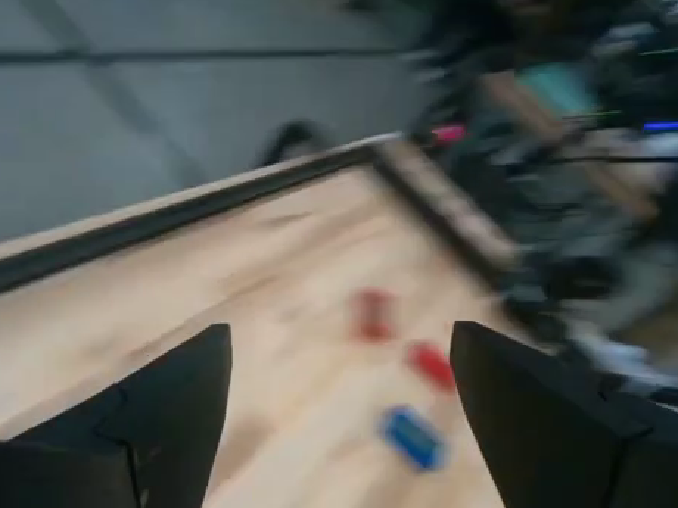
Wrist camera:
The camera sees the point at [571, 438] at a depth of 7 cm.
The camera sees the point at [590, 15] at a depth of 356 cm.
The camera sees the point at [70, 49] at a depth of 195 cm.
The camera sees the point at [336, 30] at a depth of 386 cm.
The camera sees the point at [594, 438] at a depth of 6 cm.
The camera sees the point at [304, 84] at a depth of 296 cm.
